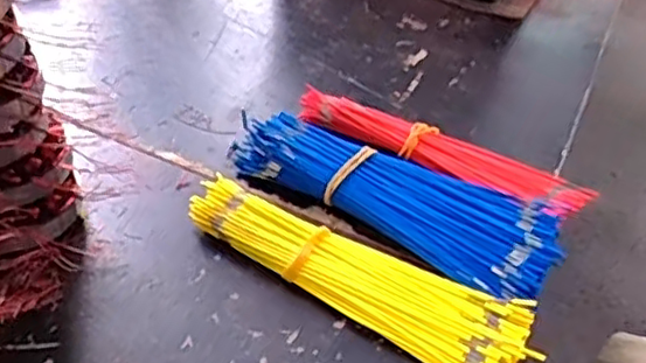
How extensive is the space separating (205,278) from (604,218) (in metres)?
1.18

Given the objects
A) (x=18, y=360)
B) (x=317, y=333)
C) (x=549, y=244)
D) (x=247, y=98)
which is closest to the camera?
(x=18, y=360)

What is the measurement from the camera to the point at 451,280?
0.49m

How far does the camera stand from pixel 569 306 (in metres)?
1.32

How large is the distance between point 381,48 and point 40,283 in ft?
1.45

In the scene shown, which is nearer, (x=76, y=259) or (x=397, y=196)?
(x=76, y=259)

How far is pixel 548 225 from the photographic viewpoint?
20.63 inches

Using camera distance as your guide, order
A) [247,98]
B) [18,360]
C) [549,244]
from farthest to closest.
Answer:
[247,98]
[549,244]
[18,360]

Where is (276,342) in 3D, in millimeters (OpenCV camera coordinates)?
(-29, 100, 450)

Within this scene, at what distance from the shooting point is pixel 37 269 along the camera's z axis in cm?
46.5

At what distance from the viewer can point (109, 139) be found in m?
0.58

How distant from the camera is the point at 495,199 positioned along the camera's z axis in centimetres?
53.8

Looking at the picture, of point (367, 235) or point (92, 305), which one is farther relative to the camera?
point (367, 235)

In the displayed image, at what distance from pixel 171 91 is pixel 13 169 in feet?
0.74

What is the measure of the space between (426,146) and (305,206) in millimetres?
124

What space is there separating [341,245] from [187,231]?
112 millimetres

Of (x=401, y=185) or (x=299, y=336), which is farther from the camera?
(x=401, y=185)

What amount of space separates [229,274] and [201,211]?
0.161 feet

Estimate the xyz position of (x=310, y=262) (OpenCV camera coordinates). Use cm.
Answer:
(-0.9, 5.3, 48.4)

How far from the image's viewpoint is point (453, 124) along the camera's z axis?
2.245 feet

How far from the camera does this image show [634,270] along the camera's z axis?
1.40 meters

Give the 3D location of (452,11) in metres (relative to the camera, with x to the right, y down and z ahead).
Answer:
(0.146, -0.192, 0.850)

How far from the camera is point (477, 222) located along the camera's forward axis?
0.52 m
